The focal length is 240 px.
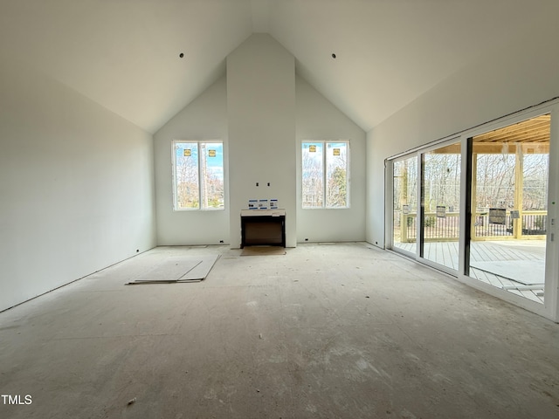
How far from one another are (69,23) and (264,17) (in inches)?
150

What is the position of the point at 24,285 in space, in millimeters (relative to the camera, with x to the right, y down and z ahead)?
(-3014, 905, 2855)

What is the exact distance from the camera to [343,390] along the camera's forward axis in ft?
4.83

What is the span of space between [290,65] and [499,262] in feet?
18.7

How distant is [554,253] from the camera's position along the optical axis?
89.6 inches

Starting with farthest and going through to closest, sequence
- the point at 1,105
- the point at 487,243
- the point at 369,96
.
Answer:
1. the point at 369,96
2. the point at 487,243
3. the point at 1,105

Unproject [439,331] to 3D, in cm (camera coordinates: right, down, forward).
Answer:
(141, 107, 212)

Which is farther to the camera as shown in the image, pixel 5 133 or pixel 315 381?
pixel 5 133

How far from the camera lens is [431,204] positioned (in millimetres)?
4176

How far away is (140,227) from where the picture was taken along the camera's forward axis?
5.62 meters

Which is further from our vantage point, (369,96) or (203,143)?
(203,143)

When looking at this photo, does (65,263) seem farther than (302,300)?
Yes

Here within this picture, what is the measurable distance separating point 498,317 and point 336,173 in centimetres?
479

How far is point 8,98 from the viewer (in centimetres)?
269

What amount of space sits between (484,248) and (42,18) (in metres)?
6.26

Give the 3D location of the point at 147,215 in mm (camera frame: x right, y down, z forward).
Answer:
(-3264, 140, 5949)

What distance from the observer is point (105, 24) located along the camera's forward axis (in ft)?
10.3

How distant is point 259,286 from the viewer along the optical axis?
3293mm

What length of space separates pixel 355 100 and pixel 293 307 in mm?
4898

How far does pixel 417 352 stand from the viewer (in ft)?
6.04

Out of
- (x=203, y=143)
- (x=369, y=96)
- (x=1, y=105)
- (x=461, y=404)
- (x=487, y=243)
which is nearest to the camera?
(x=461, y=404)

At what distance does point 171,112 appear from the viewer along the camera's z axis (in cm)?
607

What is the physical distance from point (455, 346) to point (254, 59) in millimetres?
6374
